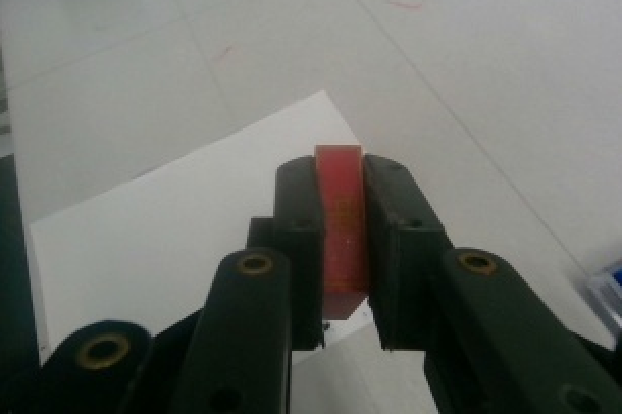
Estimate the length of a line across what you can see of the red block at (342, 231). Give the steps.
Real size ≈ 4.1 cm
Opposite edges: (338, 146), (348, 317)
Size in pixels = sqrt((348 - 338)^2 + (317 - 146)^2) = 171 px
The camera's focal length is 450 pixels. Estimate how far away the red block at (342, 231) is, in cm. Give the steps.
Depth = focal length * real size / size in pixels = 450 * 4.1 / 171 = 10.8 cm
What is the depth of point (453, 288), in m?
0.07
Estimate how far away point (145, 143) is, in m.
0.21
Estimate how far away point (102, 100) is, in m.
0.23
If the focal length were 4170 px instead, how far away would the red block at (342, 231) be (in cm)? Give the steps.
Depth = focal length * real size / size in pixels = 4170 * 4.1 / 171 = 100.0 cm
